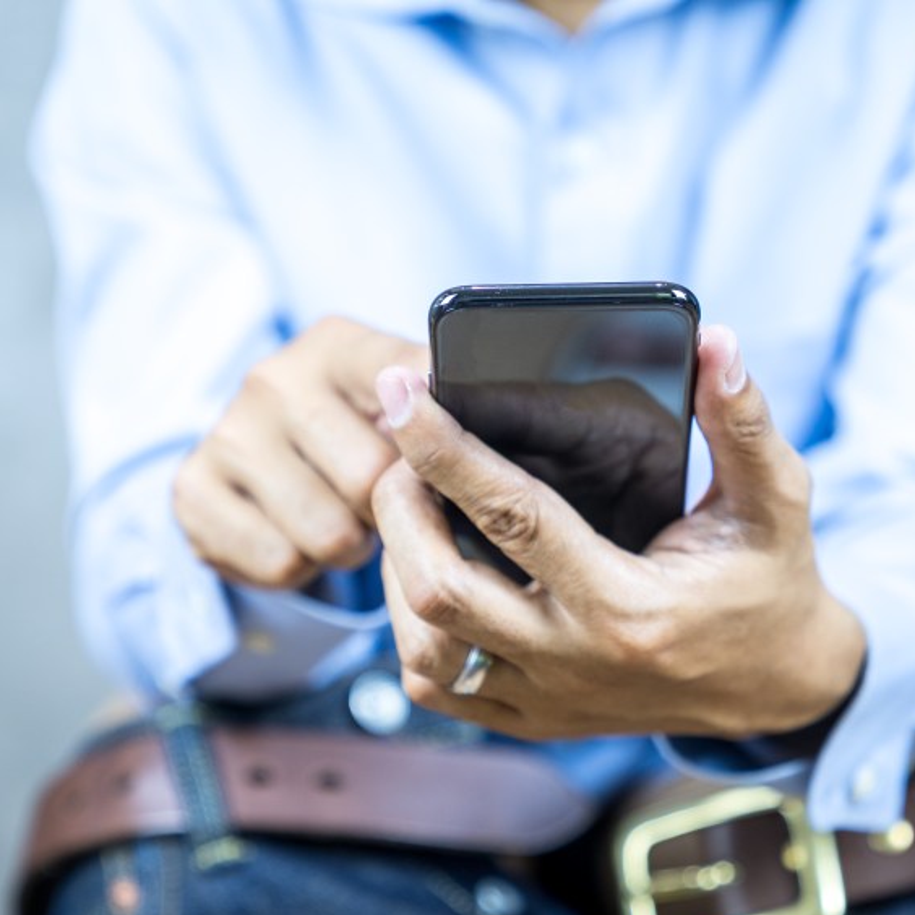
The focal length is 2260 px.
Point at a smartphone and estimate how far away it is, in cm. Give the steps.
Location: (575, 398)
Edges: (448, 291), (685, 495)
Apparent size = √((685 − 448)² + (495 − 291)²) = 313 px
Real size ≈ 7.7 cm
Depth = focal length × real size ÷ apparent size = 2260 × 7.7 ÷ 313 = 55.6 cm
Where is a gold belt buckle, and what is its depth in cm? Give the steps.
Location: (719, 876)
Edges: (618, 894), (839, 868)
Apparent size = √((839 − 618)² + (894 − 868)²) = 223 px
Real size ≈ 6.9 cm
Depth = focal length × real size ÷ apparent size = 2260 × 6.9 ÷ 223 = 69.9 cm
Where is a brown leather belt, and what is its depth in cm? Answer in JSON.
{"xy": [545, 815], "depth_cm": 72.3}
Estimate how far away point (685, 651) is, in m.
0.58
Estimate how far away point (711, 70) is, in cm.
75.1
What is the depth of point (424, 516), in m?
0.56
